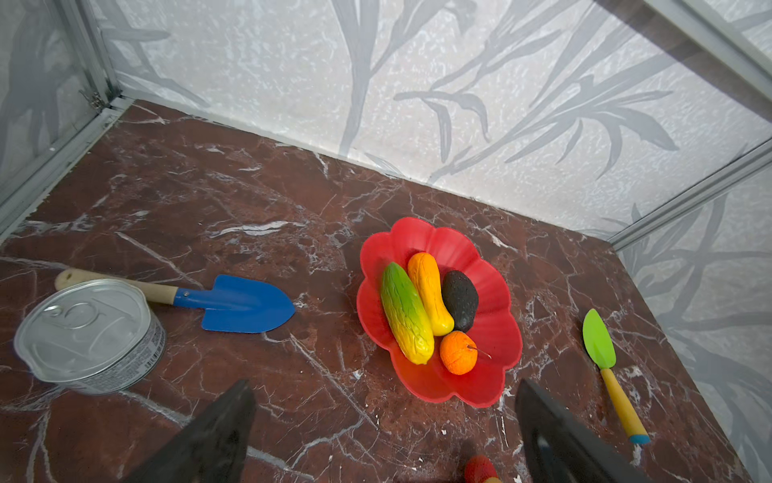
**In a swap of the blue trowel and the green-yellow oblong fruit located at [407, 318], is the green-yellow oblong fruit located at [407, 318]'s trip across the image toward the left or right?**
left

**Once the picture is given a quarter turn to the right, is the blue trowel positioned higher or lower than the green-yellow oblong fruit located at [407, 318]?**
higher

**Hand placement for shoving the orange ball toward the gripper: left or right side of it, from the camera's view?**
right

